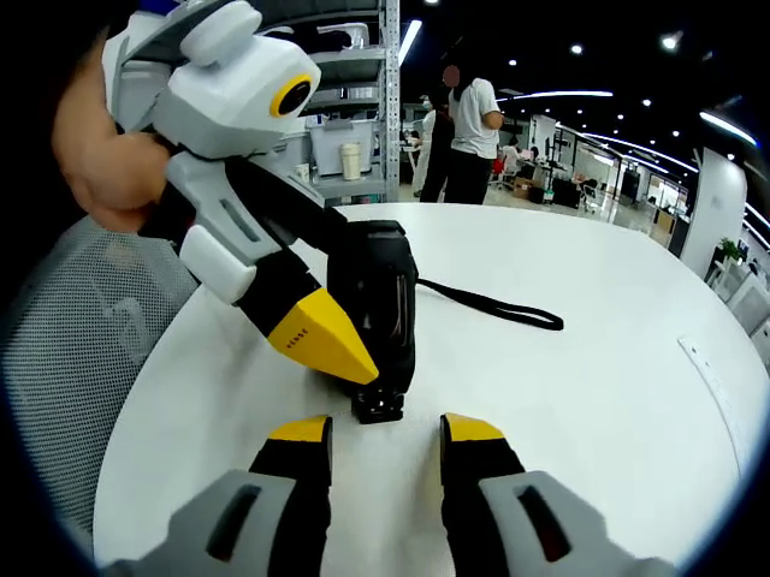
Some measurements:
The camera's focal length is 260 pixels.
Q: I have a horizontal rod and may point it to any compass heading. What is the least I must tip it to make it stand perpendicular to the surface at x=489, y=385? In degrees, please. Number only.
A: 90
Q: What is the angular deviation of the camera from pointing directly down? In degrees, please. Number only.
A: 56
